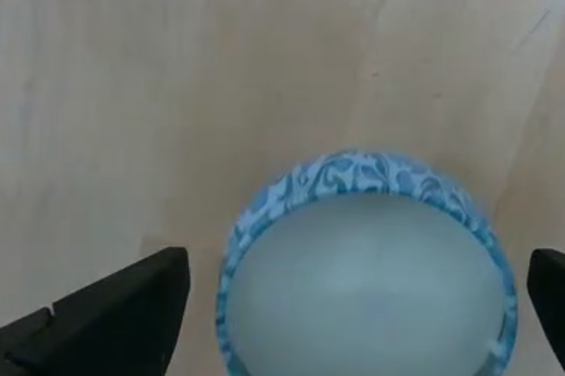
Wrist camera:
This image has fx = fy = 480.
Relative to the camera, the blue-patterned tealight sits at a depth of 9.5 centimeters.
